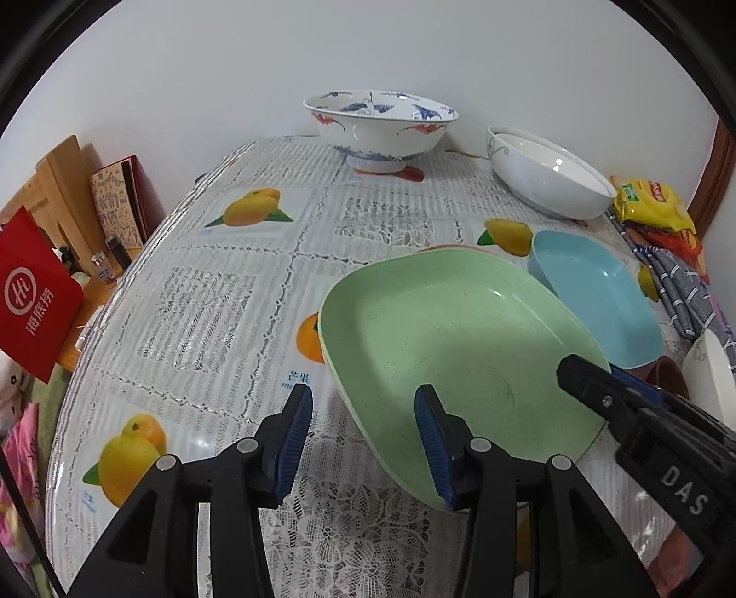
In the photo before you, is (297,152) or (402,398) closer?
(402,398)

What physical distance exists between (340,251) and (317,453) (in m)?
0.142

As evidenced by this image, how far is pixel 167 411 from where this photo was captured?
0.130m

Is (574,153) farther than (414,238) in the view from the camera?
Yes

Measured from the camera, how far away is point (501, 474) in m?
0.062

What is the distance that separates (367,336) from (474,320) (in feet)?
0.216

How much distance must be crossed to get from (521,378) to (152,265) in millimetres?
296

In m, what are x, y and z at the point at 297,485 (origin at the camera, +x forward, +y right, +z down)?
(0.117, -0.032, 0.080)

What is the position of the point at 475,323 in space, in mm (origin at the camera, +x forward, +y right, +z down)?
(162, 68, 2)

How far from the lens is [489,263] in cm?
17.1

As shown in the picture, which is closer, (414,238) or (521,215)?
(414,238)

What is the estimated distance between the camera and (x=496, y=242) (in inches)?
8.70

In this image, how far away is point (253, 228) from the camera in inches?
8.83

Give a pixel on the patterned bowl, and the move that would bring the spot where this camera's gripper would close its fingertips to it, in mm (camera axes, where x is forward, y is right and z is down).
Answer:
(379, 126), offset (86, 15, -213)

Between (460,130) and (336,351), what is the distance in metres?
0.406

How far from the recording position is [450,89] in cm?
29.6

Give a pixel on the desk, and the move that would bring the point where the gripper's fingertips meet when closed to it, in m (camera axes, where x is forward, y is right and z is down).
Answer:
(193, 303), offset (0.045, -0.121, -0.046)

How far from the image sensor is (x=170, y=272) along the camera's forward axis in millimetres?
192

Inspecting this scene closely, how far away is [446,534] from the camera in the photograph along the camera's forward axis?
103 mm
